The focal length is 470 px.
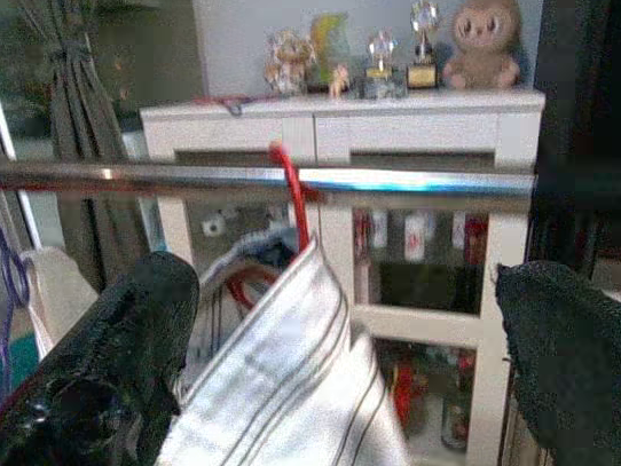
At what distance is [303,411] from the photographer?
17.4 cm

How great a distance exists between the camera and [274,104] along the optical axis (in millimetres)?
836

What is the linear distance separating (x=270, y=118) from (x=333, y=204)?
0.66 metres

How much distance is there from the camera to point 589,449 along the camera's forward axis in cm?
7.1

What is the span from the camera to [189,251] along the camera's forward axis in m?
0.96

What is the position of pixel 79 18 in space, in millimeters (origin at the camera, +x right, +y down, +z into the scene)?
(-587, -544, 1178)

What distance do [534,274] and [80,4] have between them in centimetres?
138.2

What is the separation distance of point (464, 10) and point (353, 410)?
934 millimetres

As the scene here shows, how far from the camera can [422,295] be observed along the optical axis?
87.4 centimetres

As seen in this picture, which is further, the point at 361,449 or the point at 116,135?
the point at 116,135

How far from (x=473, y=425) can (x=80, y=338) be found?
95.5 centimetres

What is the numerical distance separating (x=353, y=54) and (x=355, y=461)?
3.255ft

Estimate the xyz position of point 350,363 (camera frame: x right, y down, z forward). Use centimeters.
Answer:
(1.6, 5.2, 18.3)

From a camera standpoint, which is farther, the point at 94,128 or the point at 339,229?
the point at 94,128

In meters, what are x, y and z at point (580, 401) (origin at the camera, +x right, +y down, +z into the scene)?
(0.043, 0.027, 0.072)

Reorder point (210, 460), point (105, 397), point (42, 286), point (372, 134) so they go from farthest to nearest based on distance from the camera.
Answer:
point (372, 134) → point (42, 286) → point (210, 460) → point (105, 397)

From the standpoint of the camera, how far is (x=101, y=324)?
0.07 metres

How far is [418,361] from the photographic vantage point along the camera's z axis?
0.94 m

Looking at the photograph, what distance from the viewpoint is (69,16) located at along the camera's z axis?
3.835ft

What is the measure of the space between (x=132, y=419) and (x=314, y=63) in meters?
1.05

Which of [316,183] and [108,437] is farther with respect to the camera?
[316,183]

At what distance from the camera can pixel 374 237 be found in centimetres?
88.7

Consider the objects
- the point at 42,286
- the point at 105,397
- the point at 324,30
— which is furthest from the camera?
the point at 324,30
